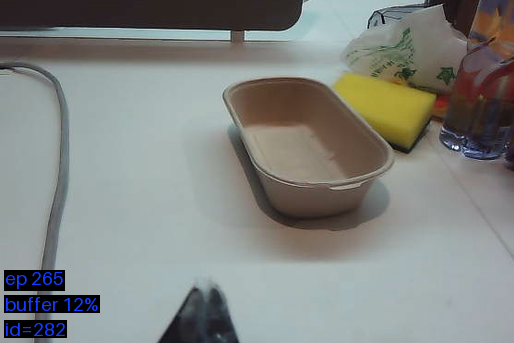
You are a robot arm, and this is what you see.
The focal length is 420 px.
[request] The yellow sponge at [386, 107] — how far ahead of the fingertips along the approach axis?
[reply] 317 mm
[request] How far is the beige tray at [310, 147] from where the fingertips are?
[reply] 333 mm
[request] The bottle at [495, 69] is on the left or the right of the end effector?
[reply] Right
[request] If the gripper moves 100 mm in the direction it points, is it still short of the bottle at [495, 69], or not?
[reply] Yes
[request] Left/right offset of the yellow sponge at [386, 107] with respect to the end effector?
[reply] 149 mm right
